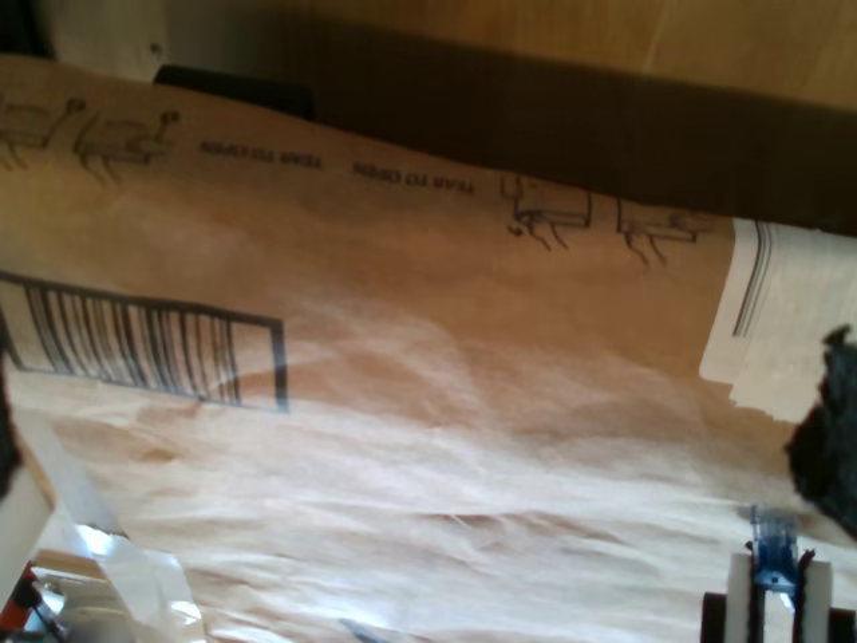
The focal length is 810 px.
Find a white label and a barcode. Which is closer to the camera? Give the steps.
White label: at (784, 335), depth ≈ 17.9 cm
Barcode: at (146, 350), depth ≈ 20.3 cm
Depths: 17.9 < 20.3
Closer to the camera: white label
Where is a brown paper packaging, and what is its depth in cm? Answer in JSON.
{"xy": [403, 403], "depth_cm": 20.4}
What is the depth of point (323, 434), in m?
0.22
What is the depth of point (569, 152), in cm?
26.5
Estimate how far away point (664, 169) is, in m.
0.26
